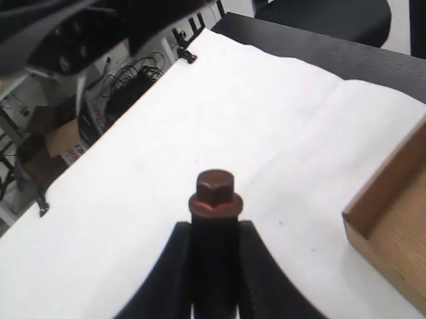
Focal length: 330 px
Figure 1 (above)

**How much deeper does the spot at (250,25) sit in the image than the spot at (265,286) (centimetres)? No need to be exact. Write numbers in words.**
fifty-nine centimetres

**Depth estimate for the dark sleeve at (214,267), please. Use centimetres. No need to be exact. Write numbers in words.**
ten centimetres

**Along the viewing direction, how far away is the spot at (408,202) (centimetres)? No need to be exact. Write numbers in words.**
thirty centimetres

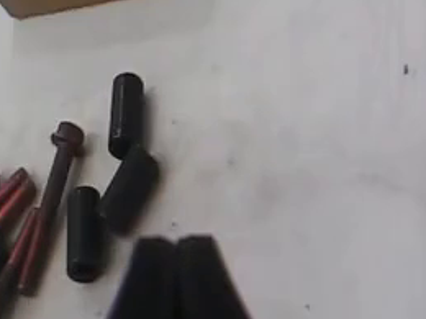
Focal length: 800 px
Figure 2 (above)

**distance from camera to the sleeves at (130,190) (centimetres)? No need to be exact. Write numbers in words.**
thirty-five centimetres

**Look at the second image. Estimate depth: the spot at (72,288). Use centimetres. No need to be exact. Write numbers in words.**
thirty-five centimetres

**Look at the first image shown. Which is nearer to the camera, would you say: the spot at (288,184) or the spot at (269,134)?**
the spot at (288,184)

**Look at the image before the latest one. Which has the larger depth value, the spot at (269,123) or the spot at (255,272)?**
the spot at (269,123)

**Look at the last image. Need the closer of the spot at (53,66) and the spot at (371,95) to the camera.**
the spot at (371,95)

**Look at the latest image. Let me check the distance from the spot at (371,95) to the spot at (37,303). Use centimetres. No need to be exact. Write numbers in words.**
seventeen centimetres

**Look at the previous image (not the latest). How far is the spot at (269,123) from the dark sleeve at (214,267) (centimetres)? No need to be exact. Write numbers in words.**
thirty-seven centimetres

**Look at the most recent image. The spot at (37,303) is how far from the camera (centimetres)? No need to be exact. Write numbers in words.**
thirty-six centimetres

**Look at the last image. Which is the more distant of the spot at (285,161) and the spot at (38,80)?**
the spot at (38,80)

